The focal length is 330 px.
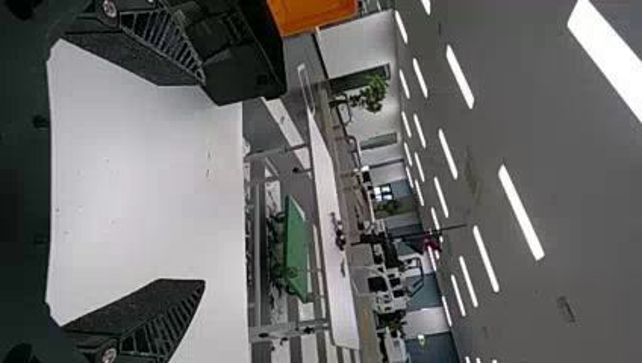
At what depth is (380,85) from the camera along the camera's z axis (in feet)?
29.116

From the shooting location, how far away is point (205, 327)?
46.7 centimetres

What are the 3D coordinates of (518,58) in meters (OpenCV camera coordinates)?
(2.082, -1.322, 3.529)

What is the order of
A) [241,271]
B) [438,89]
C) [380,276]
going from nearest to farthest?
[241,271] < [438,89] < [380,276]

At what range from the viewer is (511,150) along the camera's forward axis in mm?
4208

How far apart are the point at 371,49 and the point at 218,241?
31.389 feet

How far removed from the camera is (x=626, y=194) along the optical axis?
93.43 inches

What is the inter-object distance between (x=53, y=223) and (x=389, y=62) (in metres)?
10.035

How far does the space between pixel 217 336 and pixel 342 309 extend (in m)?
1.093

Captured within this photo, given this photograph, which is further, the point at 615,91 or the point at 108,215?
the point at 615,91

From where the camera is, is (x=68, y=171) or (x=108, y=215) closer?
(x=68, y=171)

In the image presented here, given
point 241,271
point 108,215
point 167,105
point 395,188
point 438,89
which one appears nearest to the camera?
point 108,215

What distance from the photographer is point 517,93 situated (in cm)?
371.1

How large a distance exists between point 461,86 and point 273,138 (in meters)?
3.487

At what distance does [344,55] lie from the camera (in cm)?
924.7

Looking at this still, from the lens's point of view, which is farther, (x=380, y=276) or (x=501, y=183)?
(x=380, y=276)

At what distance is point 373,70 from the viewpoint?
376.19 inches

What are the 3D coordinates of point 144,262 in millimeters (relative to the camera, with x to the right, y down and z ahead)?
(-214, 97, 386)

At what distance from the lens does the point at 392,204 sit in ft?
38.367

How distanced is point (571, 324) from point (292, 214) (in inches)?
128.09

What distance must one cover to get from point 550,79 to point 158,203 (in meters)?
3.585

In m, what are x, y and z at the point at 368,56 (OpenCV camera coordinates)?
(1.210, -3.520, 9.344)

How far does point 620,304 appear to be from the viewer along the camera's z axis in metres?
2.672
